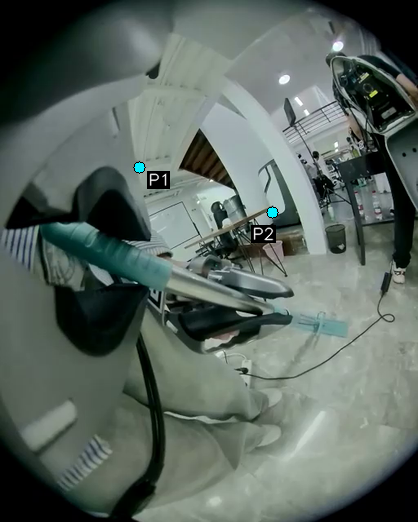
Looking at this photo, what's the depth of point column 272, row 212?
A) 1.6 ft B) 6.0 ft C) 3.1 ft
B
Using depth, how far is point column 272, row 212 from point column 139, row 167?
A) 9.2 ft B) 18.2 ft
A
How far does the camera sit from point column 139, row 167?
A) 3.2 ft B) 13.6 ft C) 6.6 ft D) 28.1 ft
C
